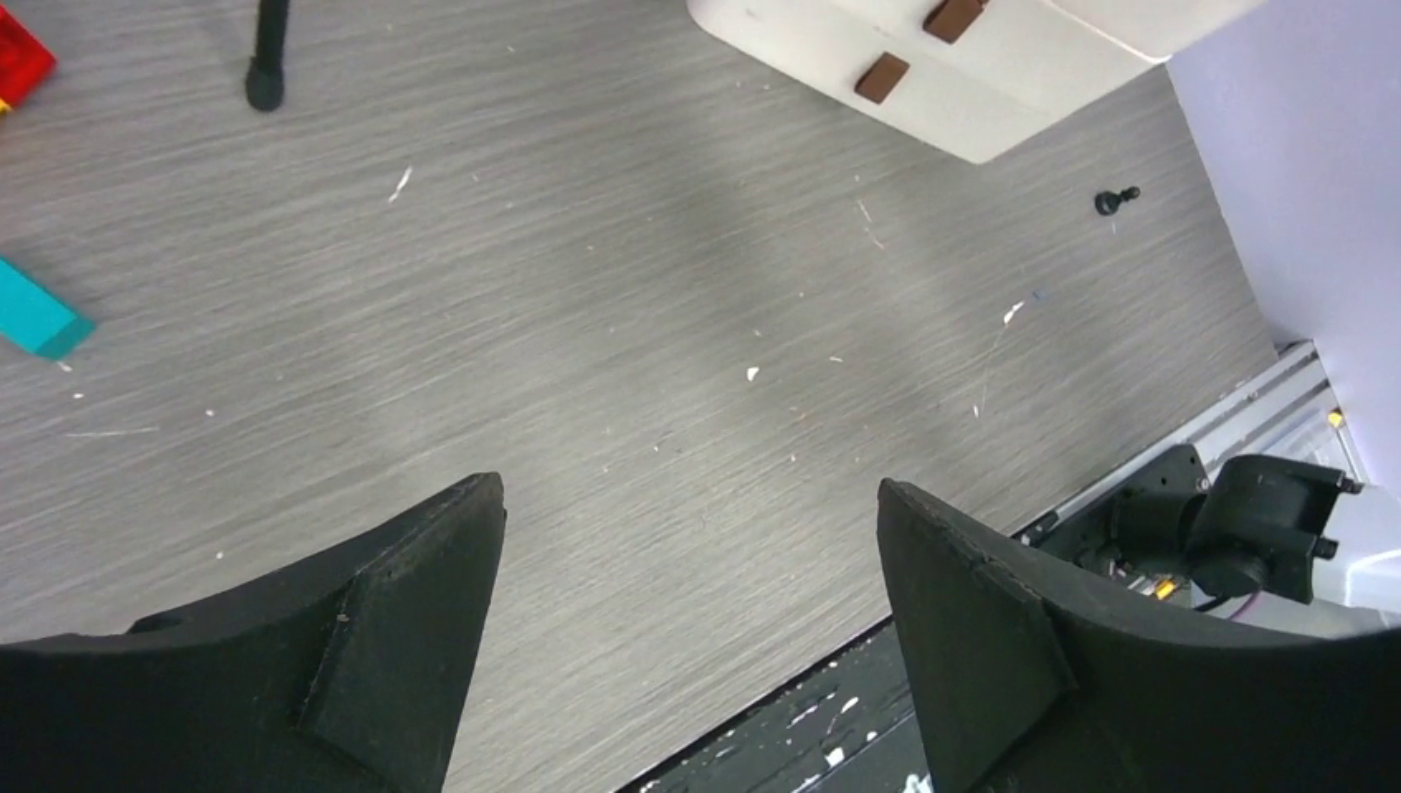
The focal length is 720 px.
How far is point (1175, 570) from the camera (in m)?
0.51
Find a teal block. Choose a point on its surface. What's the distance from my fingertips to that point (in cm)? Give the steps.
Where the fingertips would meet: pixel (688, 486), depth ≈ 14.9 cm
Teal block: pixel (42, 322), depth ≈ 32.3 cm
Ahead = object depth - fingertip depth = 32.3 - 14.9 = 17.4 cm
Right of the fingertips ≈ -29.9 cm
Down from the fingertips ≈ -5.4 cm
Straight-line distance = √(ahead² + right² + down²) = √(17.4² + (-29.9)² + (-5.4)²) = 35.0 cm
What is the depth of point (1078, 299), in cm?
58.4
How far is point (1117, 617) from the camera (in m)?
0.07
